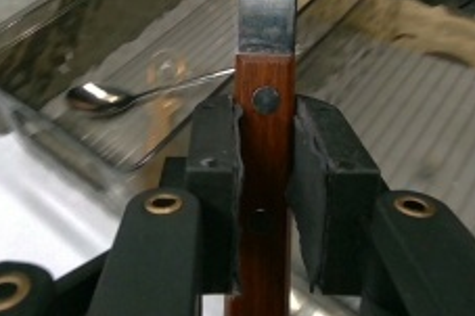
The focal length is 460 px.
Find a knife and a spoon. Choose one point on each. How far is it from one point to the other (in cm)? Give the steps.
Knife: at (268, 256), depth ≈ 9.0 cm
Spoon: at (99, 99), depth ≈ 34.1 cm
Offset across the image ≈ 10.3 cm
Depth offset = 34.1 - 9.0 = 25.1 cm
Total distance = √(offset across the image² + depth offset²) = √(10.3² + 25.1²) = 27.1 cm
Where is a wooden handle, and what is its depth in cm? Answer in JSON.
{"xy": [256, 312], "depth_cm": 8.9}
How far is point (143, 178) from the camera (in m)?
0.220
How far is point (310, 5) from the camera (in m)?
0.295
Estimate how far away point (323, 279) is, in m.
0.072
